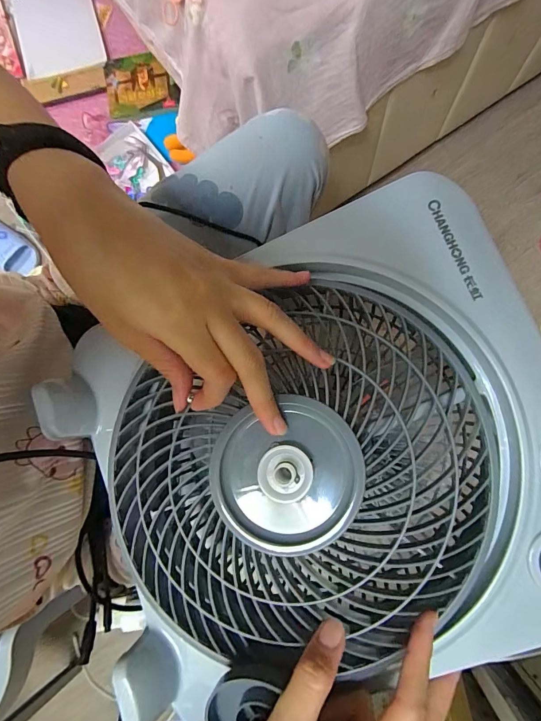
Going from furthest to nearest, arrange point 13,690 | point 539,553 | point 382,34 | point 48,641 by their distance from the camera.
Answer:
point 48,641 > point 13,690 > point 382,34 > point 539,553

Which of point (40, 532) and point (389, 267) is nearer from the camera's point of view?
point (389, 267)

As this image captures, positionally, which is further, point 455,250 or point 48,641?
point 48,641

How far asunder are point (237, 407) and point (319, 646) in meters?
0.14

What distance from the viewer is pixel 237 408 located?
0.23 metres

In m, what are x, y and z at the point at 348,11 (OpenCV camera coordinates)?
(0.103, -0.437, 0.447)

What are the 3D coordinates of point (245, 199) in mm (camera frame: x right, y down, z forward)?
(-22, -175, 399)

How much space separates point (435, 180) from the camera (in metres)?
0.24

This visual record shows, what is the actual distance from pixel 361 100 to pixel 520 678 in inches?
41.10

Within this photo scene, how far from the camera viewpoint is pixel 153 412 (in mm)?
260

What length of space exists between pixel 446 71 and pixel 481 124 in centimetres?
33.1

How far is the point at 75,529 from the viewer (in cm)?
32.3

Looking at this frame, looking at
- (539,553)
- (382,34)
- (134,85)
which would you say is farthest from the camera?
(134,85)

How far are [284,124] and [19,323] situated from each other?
1.069 ft

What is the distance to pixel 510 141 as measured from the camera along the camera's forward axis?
2.791ft

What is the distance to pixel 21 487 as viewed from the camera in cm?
27.2

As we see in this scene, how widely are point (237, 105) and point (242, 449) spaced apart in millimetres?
529

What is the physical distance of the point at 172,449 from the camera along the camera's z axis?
24.5 cm

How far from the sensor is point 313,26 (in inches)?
17.97

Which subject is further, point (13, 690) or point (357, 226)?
point (13, 690)

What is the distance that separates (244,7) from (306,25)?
0.08 metres

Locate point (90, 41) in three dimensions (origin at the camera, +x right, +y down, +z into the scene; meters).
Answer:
(-0.488, -0.891, 1.077)

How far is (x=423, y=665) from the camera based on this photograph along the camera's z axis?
0.599ft
